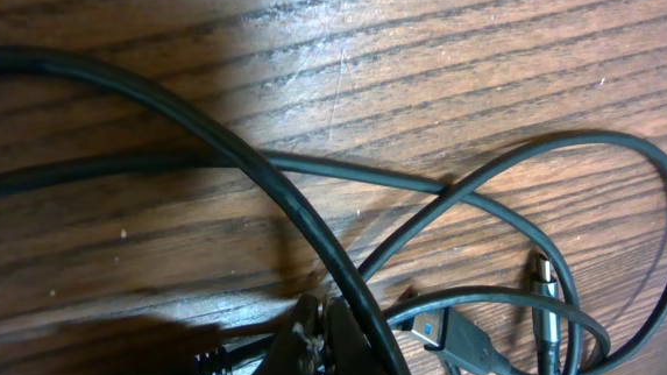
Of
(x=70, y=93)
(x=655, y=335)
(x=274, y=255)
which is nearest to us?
(x=70, y=93)

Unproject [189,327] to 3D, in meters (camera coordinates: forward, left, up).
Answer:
(0.096, 0.037, -0.036)

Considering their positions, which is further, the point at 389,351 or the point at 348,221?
the point at 348,221

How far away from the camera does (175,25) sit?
70 mm

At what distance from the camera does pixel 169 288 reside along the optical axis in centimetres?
9.0

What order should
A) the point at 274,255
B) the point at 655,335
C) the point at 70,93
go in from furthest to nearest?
1. the point at 655,335
2. the point at 274,255
3. the point at 70,93

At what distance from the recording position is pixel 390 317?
109 millimetres

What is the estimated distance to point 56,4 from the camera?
0.063m

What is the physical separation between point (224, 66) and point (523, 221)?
10.0 centimetres

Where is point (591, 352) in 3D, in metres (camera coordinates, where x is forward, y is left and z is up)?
(0.169, -0.114, -0.073)

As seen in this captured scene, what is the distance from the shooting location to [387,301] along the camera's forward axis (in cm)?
11.7

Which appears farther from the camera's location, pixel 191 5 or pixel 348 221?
pixel 348 221

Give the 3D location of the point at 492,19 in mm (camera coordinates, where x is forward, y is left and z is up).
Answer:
(93, -39, 42)

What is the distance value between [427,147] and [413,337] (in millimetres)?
58

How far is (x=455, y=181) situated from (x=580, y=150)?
0.155ft

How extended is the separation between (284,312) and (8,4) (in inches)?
3.48

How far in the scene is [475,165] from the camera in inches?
4.28

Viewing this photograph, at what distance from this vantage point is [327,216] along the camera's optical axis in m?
0.098

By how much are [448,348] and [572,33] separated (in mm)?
97

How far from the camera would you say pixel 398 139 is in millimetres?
97

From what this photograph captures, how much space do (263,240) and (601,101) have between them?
11.0 centimetres

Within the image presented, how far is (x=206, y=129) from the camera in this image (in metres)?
0.075
